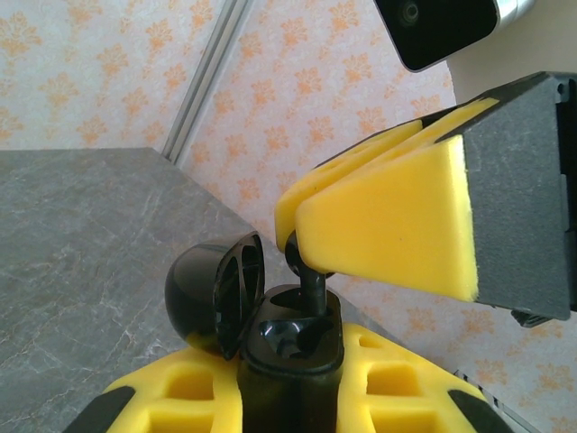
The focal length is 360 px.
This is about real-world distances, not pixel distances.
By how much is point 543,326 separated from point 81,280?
2.238ft

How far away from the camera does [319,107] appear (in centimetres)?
66.5

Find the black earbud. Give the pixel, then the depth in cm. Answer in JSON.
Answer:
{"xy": [313, 282], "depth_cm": 8.7}

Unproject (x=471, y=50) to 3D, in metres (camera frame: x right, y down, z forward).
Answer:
(0.069, -0.061, 0.129)

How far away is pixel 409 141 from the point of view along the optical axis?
0.093 meters

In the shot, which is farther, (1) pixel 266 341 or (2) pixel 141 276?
(2) pixel 141 276

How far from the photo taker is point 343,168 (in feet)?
0.343

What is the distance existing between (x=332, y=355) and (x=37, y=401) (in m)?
0.308

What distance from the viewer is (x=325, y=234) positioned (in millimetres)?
82

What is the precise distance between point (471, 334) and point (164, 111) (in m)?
0.724

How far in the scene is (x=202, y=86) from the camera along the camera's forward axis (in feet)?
2.404

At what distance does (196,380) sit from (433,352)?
689mm

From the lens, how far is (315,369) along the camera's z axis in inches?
2.46

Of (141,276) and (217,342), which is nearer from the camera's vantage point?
(217,342)

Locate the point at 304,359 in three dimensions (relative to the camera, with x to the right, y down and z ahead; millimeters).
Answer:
(4, 26, 66)

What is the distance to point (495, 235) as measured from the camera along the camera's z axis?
0.249 ft

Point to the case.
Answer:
(293, 353)

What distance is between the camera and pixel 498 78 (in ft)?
0.422

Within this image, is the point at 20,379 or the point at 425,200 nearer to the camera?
the point at 425,200
